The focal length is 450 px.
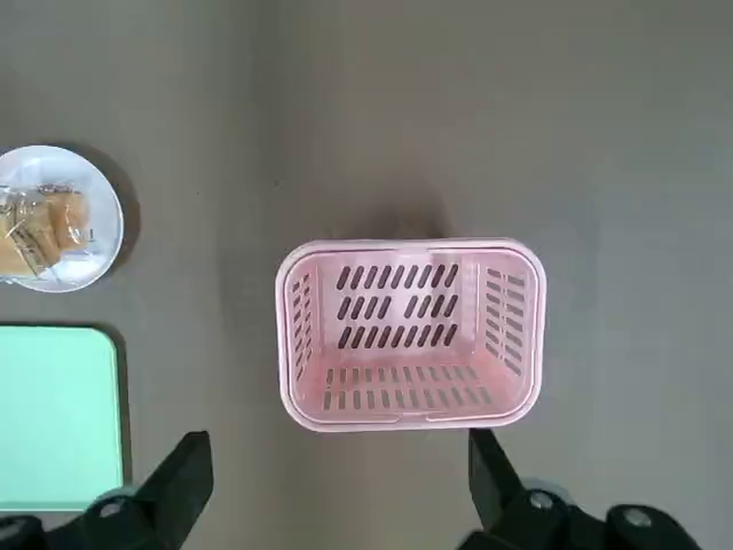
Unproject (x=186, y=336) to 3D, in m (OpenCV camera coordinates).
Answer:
(-0.248, 0.081, 0.604)

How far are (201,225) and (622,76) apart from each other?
0.581 m

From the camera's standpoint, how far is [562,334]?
61.6cm

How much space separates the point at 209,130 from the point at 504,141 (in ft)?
1.253

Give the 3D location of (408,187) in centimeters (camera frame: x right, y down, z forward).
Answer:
(5.3, -11.8, 58.2)

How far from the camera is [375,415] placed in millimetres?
477

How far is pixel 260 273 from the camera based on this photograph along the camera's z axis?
0.595 metres

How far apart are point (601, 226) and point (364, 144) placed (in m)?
0.337

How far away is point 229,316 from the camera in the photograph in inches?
23.71

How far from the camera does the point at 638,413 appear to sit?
636 millimetres

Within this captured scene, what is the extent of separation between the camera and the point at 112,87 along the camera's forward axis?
21.85 inches

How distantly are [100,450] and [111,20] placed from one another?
572 mm

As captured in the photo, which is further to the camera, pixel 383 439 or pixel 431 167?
pixel 383 439

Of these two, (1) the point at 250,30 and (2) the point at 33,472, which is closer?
(1) the point at 250,30

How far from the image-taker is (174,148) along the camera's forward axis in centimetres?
56.8

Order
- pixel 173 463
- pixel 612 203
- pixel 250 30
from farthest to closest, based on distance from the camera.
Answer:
pixel 612 203 → pixel 250 30 → pixel 173 463

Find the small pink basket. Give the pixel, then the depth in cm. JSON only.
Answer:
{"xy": [409, 336], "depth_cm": 61.0}

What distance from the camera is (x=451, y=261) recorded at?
598mm
